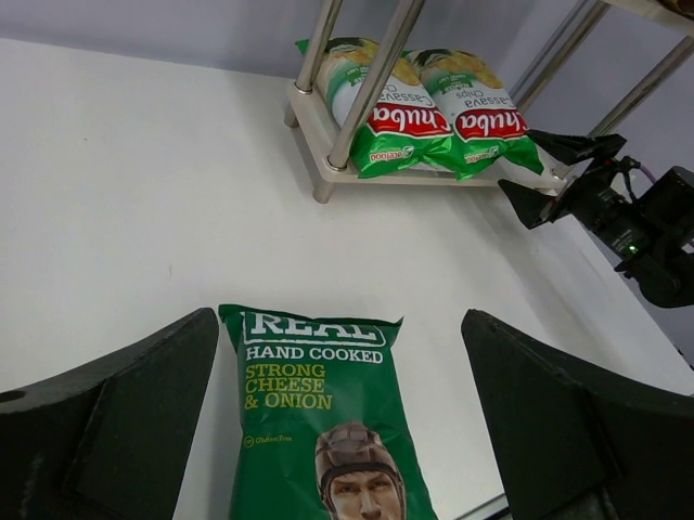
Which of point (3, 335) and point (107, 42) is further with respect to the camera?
point (107, 42)

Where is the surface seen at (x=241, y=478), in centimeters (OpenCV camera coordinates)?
(-7.9, 15.7, 30.7)

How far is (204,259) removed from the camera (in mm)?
470

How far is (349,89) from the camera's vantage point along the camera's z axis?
21.69 inches

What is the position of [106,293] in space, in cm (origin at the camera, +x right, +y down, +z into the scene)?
(-23.4, 2.8, 40.7)

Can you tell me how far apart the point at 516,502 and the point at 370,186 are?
578 mm

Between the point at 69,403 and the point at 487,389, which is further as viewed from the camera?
the point at 487,389

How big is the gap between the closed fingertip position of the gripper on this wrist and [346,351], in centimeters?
24.2

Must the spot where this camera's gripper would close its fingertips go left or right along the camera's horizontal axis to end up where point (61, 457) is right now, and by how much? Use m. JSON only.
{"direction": "left", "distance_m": 0.044}

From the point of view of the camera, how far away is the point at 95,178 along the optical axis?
478mm

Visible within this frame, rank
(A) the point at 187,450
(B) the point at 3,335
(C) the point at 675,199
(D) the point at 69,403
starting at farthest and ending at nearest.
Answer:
1. (C) the point at 675,199
2. (B) the point at 3,335
3. (A) the point at 187,450
4. (D) the point at 69,403

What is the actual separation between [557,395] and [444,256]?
550mm

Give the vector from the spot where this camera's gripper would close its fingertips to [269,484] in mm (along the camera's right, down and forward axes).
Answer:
(-55, 141, 155)

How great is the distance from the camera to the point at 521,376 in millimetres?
103

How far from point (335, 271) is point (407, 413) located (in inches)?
7.39

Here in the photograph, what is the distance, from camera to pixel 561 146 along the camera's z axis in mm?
531

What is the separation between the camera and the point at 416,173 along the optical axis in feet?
2.00

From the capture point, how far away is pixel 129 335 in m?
0.39

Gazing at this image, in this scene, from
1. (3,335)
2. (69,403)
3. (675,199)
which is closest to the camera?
(69,403)

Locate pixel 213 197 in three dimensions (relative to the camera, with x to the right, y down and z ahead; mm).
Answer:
(-169, -83, 526)

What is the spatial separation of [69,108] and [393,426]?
53.5 centimetres

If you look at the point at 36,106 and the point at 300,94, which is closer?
the point at 36,106

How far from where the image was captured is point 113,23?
593mm

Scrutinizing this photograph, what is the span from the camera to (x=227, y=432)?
37.4cm

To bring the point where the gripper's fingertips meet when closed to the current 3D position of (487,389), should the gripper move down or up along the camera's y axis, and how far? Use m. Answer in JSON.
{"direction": "down", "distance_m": 0.019}

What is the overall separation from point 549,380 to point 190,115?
623 millimetres

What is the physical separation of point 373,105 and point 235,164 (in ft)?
0.69
